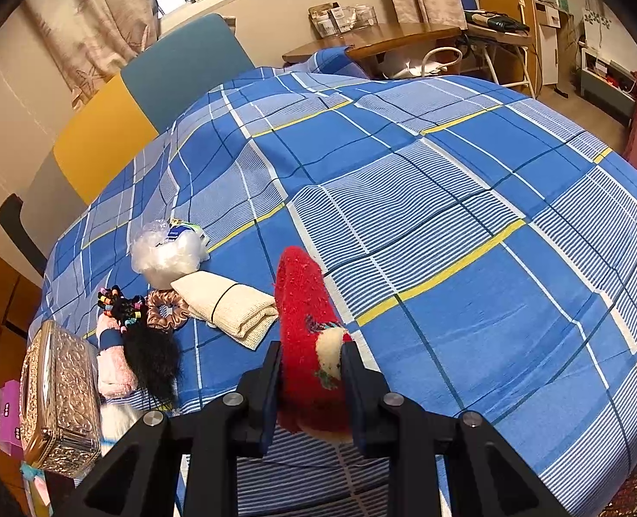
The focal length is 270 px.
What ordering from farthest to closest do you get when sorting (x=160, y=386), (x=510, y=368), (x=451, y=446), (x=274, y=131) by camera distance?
(x=274, y=131)
(x=160, y=386)
(x=510, y=368)
(x=451, y=446)

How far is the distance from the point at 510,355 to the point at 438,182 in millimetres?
165

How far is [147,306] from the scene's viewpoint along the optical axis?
10.01 inches

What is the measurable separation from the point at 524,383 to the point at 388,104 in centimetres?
38.4

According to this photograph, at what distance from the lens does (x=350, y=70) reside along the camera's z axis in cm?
59.3

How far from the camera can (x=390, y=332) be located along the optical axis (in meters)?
0.166

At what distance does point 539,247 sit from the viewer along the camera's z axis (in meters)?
0.155

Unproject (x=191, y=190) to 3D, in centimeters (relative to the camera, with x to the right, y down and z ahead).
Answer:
(-21.4, -12.0, 40.6)

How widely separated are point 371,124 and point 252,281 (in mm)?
254

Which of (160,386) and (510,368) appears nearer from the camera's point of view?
(510,368)

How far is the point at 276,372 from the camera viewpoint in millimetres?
91

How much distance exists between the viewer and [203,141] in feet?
1.360

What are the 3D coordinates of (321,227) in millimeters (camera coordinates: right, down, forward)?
(2, -28, 242)

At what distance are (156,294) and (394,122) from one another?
0.359 metres

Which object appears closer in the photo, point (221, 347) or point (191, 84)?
point (221, 347)

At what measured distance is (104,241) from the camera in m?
0.475

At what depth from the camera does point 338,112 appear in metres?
0.357
